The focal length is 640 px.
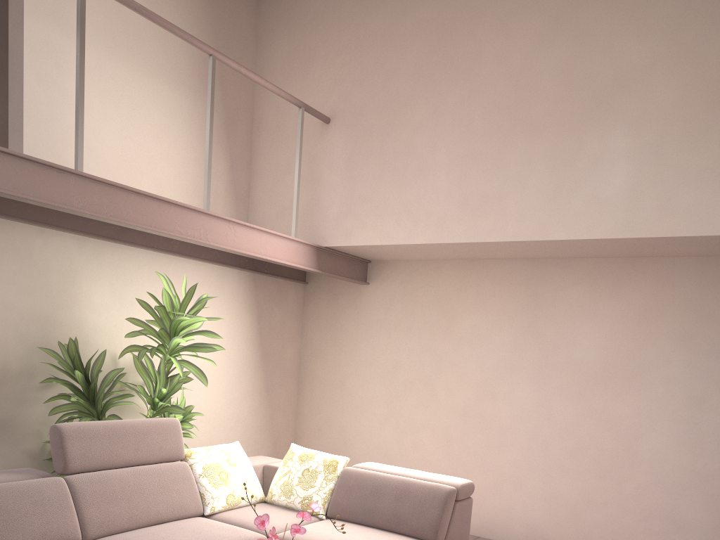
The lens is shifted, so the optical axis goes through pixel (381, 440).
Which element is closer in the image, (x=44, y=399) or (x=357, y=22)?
(x=44, y=399)

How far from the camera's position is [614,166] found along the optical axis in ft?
12.7

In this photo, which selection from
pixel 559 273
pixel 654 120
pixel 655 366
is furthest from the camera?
pixel 559 273

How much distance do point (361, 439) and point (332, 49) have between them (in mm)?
3137

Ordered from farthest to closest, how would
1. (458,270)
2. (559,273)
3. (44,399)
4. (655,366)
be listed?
(458,270) > (559,273) > (655,366) > (44,399)

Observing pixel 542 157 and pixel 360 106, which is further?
pixel 360 106

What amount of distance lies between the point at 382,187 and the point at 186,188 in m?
1.50

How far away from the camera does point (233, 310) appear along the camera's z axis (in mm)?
5310

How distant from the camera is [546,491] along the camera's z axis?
16.2 feet

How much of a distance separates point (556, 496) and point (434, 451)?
3.59 feet

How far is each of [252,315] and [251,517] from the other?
91.4 inches

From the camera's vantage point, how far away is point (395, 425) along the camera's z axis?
5614mm

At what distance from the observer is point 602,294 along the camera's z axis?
4618 mm

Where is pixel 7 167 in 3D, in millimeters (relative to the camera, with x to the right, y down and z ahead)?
(-1769, -1288, 3012)

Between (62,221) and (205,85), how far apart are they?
1.75 meters

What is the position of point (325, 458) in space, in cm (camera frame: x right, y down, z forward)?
(-37, 12, 413)

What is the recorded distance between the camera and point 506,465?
5098 millimetres

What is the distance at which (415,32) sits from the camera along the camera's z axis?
4507 mm

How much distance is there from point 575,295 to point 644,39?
162cm

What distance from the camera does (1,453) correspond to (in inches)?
152

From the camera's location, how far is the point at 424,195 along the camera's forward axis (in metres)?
4.56

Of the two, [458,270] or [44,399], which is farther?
[458,270]

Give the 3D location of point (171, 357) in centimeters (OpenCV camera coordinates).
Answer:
(-132, -52, 400)
